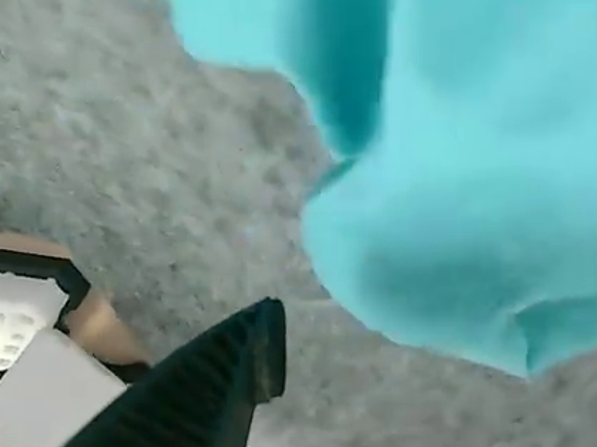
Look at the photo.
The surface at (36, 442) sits twenty-two centimetres from the camera.
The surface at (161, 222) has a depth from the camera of twenty-one centimetres.
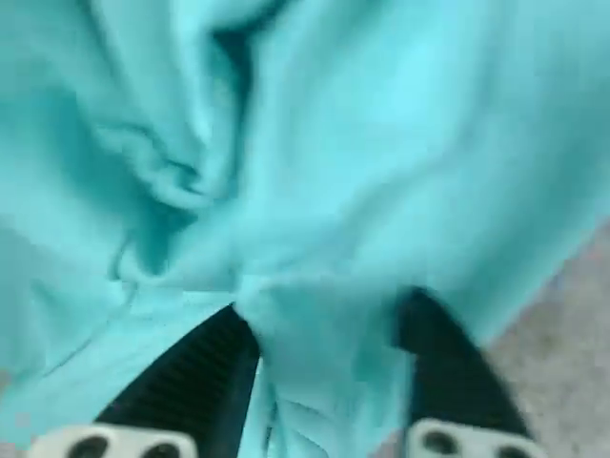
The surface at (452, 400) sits eight centimetres from the camera.
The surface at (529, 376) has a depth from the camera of fifteen centimetres.
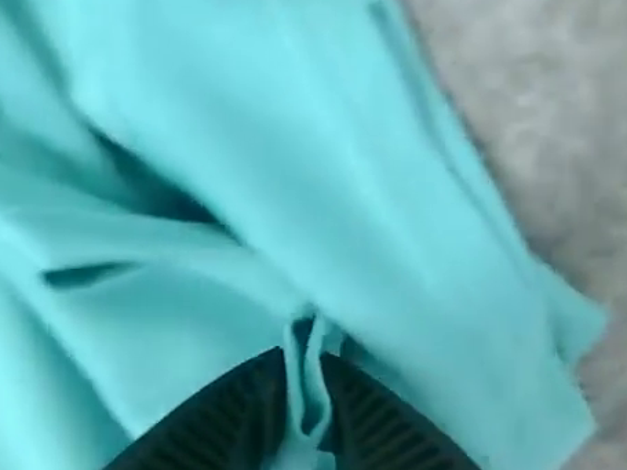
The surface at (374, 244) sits thirteen centimetres from the camera.
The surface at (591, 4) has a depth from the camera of thirteen centimetres.
